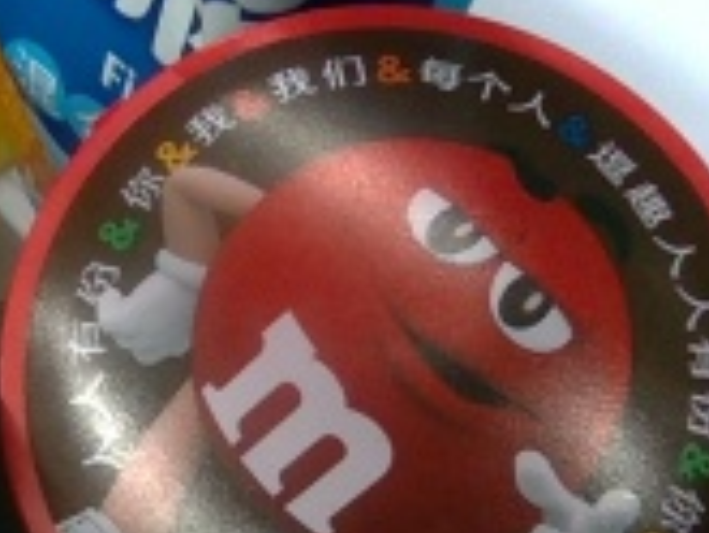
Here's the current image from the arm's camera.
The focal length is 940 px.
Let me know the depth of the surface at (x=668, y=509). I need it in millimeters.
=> 79 millimeters
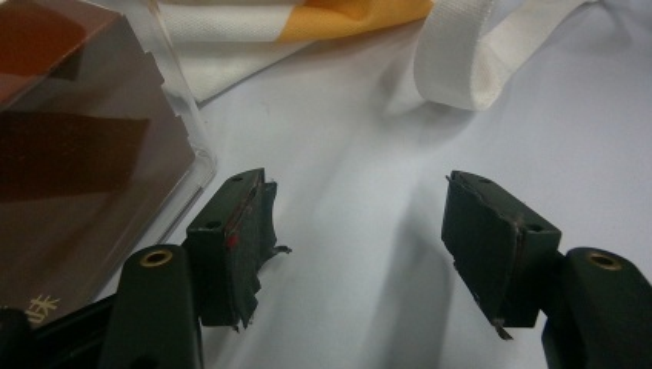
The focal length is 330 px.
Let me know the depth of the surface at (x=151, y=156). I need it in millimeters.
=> 95 millimeters
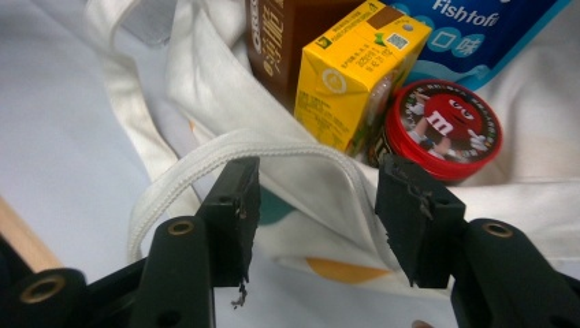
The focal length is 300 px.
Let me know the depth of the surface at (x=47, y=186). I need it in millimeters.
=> 215 millimeters
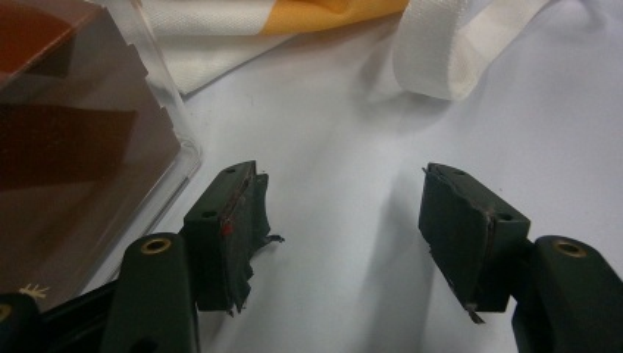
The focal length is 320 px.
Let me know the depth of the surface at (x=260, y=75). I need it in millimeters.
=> 146 millimeters
